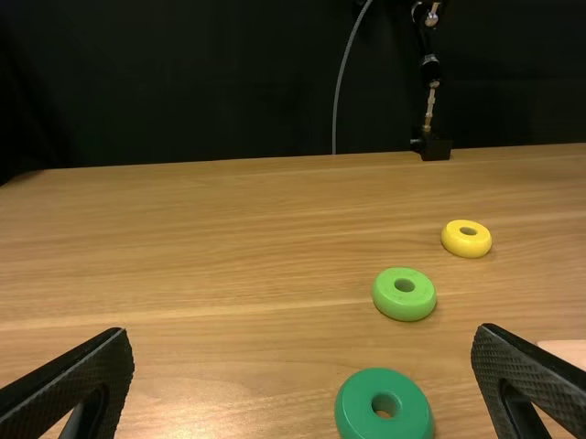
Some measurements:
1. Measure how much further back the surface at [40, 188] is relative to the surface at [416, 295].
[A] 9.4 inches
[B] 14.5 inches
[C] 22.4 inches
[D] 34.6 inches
[A] 9.4 inches
